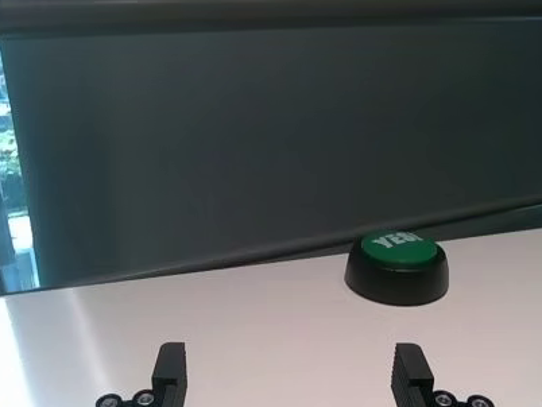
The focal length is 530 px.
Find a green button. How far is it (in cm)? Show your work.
Pixel: (399, 248)
Opposite edges: (363, 248), (437, 248)
Apparent size = 437 − 363 = 74 px
Physical size ≈ 6.2 cm
Distance from the camera = focal length × physical size / apparent size = 530 × 6.2 / 74 = 44.4 cm
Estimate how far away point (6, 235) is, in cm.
91.3
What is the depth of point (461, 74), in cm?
112.6
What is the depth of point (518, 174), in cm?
128.3
